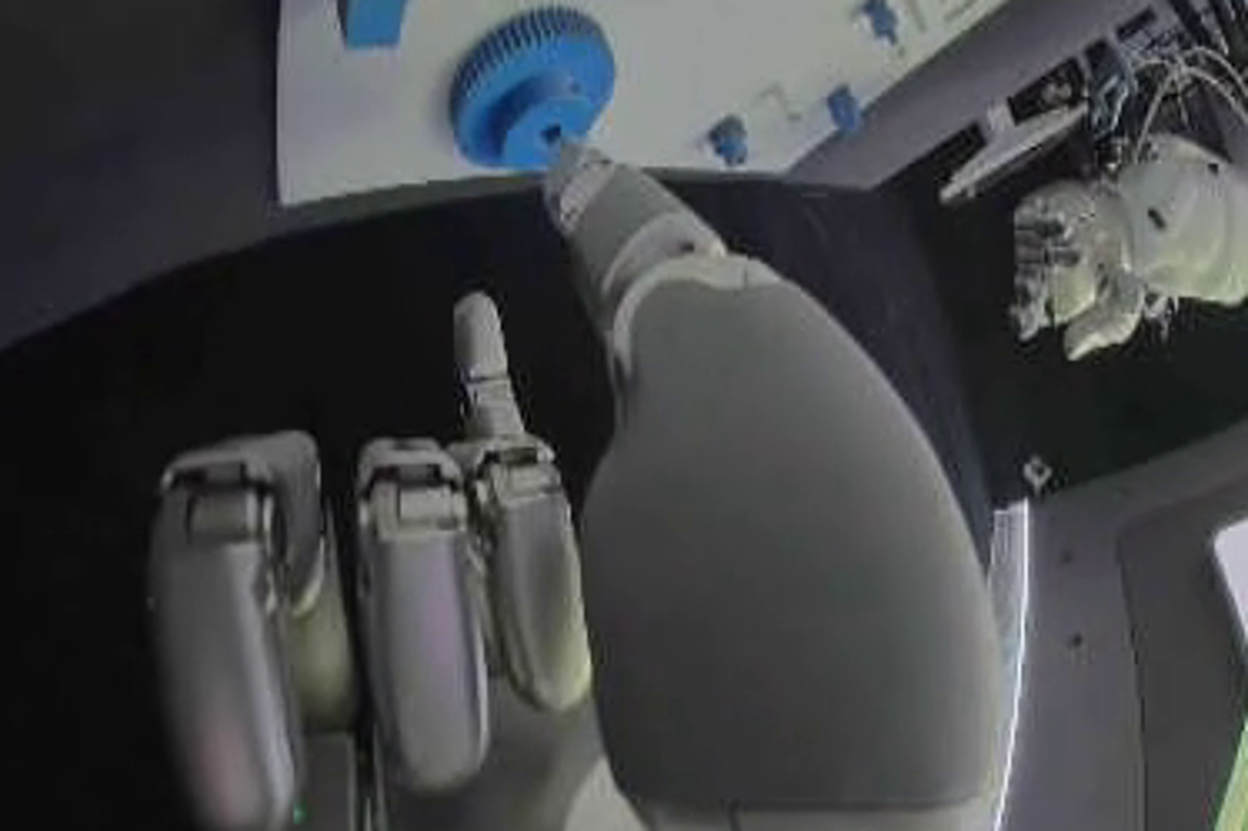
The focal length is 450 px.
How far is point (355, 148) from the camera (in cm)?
13.0
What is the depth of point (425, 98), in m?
0.13
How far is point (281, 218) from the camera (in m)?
0.14
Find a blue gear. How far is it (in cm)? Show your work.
Location: (545, 78)
Endpoints: (466, 156), (596, 26)
Apparent size = sqrt((596 - 466)**2 + (156 - 26)**2) = 184 px
True size ~ 5.7 cm
Distance = focal length * true size / apparent size = 450 * 5.7 / 184 = 13.9 cm
